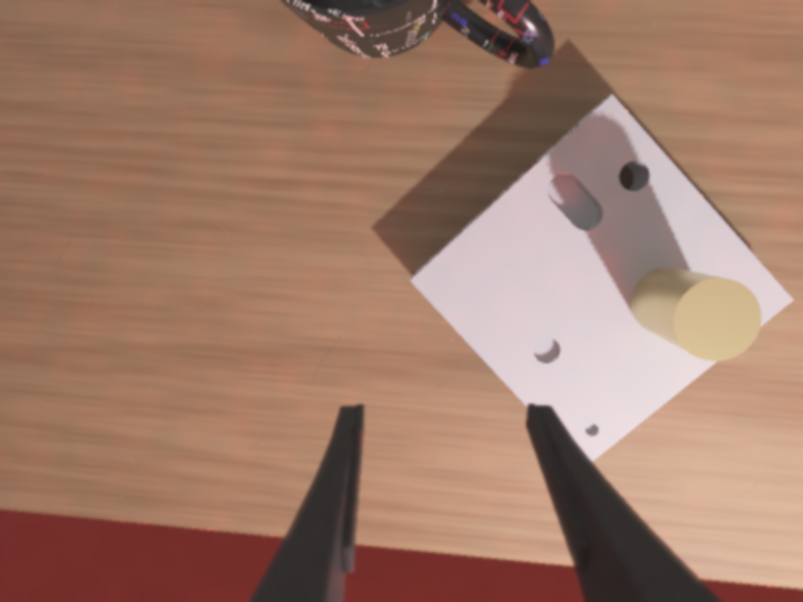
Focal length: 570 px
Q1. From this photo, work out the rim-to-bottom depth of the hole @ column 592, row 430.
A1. 0.3 cm

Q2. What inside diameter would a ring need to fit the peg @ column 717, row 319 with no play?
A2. 2.9 cm

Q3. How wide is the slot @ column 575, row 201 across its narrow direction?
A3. 1.4 cm

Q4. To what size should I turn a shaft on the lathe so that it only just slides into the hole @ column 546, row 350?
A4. 1.2 cm

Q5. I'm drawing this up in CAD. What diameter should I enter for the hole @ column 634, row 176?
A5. 1.2 cm

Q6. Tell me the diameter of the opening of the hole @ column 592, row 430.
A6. 0.6 cm

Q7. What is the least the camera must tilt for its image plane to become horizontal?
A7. 9 deg

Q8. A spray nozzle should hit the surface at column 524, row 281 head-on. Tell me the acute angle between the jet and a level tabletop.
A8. 90 deg

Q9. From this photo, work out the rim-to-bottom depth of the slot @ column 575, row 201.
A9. 0.9 cm

